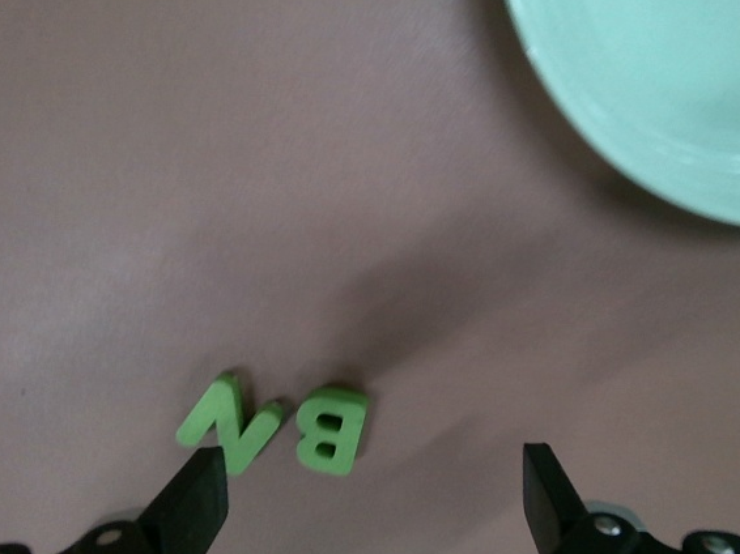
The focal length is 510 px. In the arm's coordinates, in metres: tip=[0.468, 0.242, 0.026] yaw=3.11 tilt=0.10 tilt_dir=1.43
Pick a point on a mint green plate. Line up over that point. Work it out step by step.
Mint green plate: at (683, 59)
Where the gripper would land: (380, 406)
Gap right in the image ~ 0.100 m
Gap up in the image ~ 0.123 m
Image right, in the arm's axes = (cos(yaw), sin(yaw)) = (cos(3.11), sin(3.11)) = (-1.000, 0.032)
Image up, in the arm's axes = (-sin(yaw), cos(yaw)) = (-0.032, -1.000)
Move = gap right * image right + gap up * image up = 0.100 * (-1.000, 0.032) + 0.123 * (-0.032, -1.000) = (-0.104, -0.120) m
Goal = tip + move = (0.468, 0.242) + (-0.104, -0.120) = (0.364, 0.122) m
Distance to move = sqrt((-0.104)**2 + (-0.120)**2) = 0.159 m
Lined up already (within 0.02 m)? 0.159 >= 0.02, so no
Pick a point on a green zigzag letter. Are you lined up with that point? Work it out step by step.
Green zigzag letter: at (217, 410)
Where the gripper would land: (380, 406)
Gap right in the image ~ -0.060 m
Gap up in the image ~ 0.003 m
Image right, in the arm's axes = (cos(yaw), sin(yaw)) = (cos(3.11), sin(3.11)) = (-1.000, 0.032)
Image up, in the arm's axes = (-sin(yaw), cos(yaw)) = (-0.032, -1.000)
Move = gap right * image right + gap up * image up = -0.060 * (-1.000, 0.032) + 0.003 * (-0.032, -1.000) = (0.060, -0.005) m
Goal = tip + move = (0.468, 0.242) + (0.060, -0.005) = (0.528, 0.237) m
Distance to move = sqrt(0.060**2 + (-0.005)**2) = 0.060 m
Lined up (within 0.02 m)? 0.060 >= 0.02, so no
